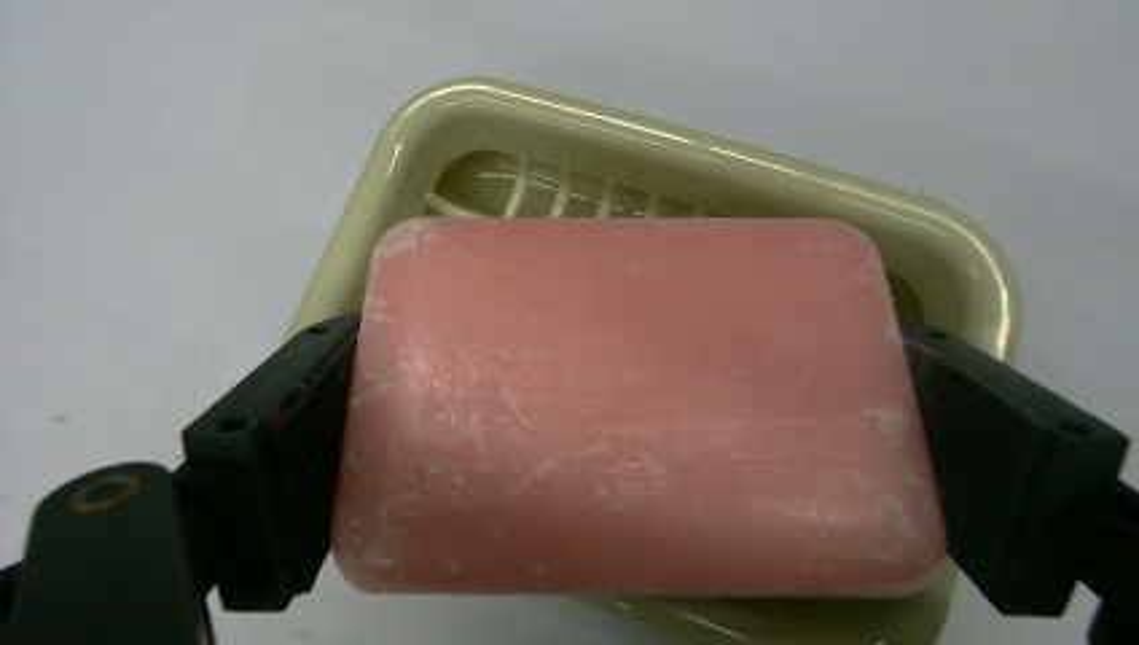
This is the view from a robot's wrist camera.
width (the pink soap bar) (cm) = 4.8
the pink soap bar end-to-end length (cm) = 7.1
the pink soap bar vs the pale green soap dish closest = pink soap bar
